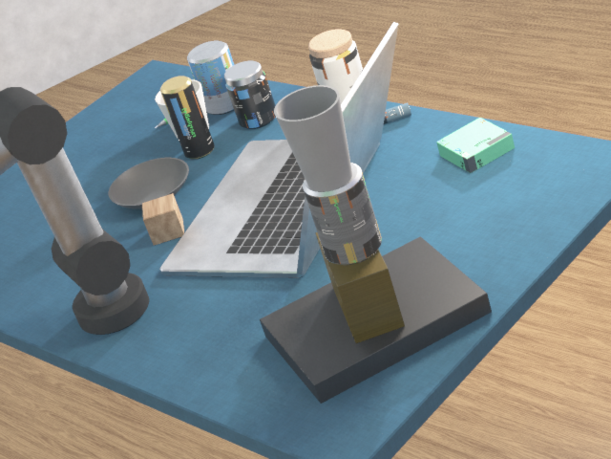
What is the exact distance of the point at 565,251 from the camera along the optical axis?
5.893 feet

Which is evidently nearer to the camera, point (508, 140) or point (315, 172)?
point (315, 172)

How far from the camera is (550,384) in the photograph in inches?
114.79

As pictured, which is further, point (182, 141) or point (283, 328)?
point (182, 141)

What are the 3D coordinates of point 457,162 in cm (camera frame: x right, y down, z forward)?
(22.6, -10.0, 202.3)

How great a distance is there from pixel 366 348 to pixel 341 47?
0.651 meters

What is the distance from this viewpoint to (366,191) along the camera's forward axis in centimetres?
164.9

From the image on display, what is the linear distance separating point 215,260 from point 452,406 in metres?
1.116

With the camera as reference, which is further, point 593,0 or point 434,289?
point 593,0

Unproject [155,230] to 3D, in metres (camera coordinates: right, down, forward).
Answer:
(-0.228, 0.002, 2.067)

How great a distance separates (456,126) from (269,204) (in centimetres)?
32.1

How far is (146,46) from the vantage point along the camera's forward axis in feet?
16.288

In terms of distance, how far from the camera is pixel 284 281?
190.8 centimetres

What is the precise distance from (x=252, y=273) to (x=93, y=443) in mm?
1383

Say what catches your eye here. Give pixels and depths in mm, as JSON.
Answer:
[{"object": "jar", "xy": [250, 95], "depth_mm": 2257}, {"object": "cup", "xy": [316, 136], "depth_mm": 1568}]

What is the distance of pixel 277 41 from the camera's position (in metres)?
4.695

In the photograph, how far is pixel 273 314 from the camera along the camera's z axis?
70.76 inches

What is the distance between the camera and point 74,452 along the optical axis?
124.59 inches
